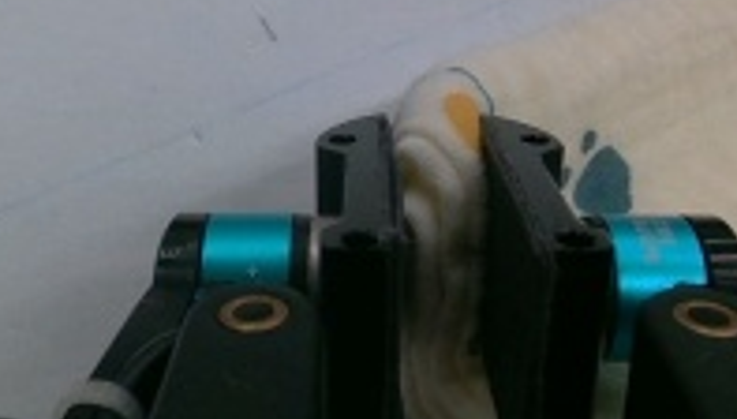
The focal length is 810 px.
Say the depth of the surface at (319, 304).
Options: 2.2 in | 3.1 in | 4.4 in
3.1 in
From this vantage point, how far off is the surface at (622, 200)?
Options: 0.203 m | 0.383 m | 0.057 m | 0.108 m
0.108 m
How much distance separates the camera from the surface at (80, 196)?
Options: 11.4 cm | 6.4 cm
11.4 cm
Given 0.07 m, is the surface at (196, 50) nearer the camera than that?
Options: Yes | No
No
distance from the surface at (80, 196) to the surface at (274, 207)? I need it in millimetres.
28 mm
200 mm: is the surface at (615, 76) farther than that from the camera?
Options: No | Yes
No
